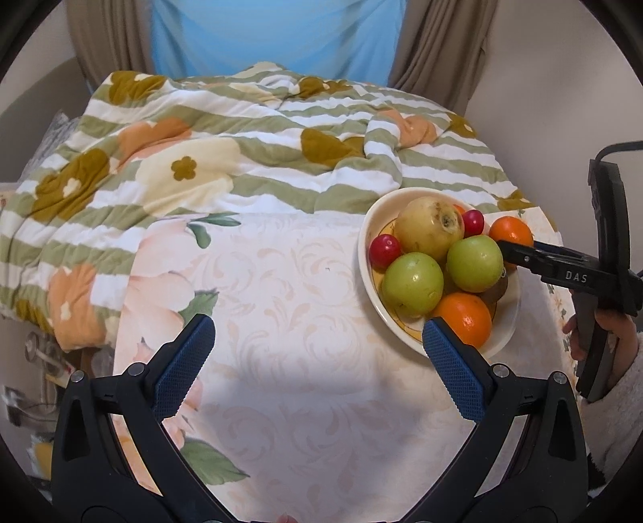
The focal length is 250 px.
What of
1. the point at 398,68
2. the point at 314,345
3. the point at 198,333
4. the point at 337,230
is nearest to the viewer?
the point at 198,333

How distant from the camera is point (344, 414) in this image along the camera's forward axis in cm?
16.7

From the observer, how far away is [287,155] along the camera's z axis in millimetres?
585

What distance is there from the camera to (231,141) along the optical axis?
0.55 meters

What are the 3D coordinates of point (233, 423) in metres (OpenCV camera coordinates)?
(-0.069, 0.142, 0.151)

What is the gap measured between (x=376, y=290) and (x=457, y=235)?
92mm

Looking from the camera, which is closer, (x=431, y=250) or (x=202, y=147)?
(x=431, y=250)

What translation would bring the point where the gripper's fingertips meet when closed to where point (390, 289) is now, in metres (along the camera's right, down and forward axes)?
(0.056, 0.000, 0.061)

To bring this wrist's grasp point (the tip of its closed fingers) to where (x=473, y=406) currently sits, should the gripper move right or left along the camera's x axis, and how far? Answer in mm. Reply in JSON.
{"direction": "right", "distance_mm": 51}

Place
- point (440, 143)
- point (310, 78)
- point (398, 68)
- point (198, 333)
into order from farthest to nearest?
point (398, 68) > point (310, 78) > point (440, 143) > point (198, 333)

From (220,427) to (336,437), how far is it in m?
0.09

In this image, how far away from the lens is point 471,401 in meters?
0.06

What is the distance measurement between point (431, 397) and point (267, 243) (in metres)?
0.22

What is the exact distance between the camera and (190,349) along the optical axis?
0.08 meters

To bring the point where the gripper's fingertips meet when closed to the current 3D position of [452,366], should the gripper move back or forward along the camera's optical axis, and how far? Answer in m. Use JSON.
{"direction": "back", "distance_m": 0.053}

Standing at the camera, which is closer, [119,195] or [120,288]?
[120,288]

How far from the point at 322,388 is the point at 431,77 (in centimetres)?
147.8

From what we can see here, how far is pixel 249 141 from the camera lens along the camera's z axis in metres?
0.57

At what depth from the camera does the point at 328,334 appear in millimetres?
204

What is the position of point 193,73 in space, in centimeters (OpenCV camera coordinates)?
(-69.0, -94.5, 97.7)

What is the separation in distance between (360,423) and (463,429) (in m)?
0.11

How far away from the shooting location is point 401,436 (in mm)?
157

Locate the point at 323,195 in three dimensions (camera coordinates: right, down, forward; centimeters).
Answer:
(0.7, -10.6, 50.8)

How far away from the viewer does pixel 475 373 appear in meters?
0.06

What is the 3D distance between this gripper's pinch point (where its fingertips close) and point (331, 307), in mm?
90

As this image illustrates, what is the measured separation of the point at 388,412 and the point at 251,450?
117 millimetres

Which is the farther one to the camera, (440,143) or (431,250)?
(440,143)
